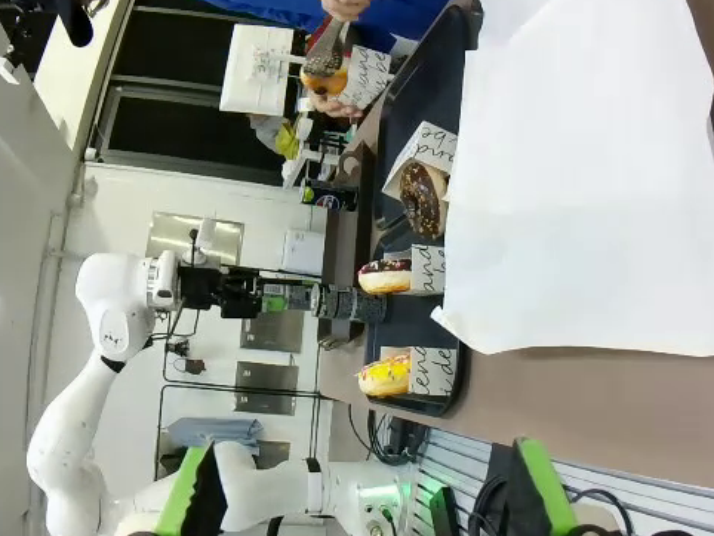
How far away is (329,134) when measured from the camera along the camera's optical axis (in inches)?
82.59

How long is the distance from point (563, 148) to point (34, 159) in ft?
8.78

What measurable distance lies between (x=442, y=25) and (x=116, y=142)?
2.52 metres

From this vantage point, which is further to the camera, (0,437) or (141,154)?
(141,154)

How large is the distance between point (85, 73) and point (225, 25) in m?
0.82

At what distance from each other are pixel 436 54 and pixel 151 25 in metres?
2.65

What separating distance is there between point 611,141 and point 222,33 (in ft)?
9.44

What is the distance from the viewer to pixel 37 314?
2520mm

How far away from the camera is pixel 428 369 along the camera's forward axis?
55.9 cm

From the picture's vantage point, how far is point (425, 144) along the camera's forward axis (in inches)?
24.87

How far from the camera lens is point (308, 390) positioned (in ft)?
9.23

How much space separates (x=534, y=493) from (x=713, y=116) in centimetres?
28.0

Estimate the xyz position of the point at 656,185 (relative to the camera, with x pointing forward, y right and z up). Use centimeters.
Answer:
(29.9, 18.6, 5.3)

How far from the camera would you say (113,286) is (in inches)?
29.51

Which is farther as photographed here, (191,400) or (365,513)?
(191,400)

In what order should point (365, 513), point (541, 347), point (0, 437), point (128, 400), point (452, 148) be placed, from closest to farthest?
point (541, 347) < point (452, 148) < point (365, 513) < point (0, 437) < point (128, 400)

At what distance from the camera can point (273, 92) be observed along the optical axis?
2.00 m

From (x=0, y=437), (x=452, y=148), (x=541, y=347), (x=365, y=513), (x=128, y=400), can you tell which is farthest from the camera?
(x=128, y=400)

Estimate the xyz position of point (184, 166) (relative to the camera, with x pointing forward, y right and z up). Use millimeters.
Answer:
(2757, -915, 550)

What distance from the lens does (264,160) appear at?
2807mm

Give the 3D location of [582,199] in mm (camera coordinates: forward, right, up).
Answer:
(378, 168, 53)

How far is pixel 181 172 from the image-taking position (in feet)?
9.08
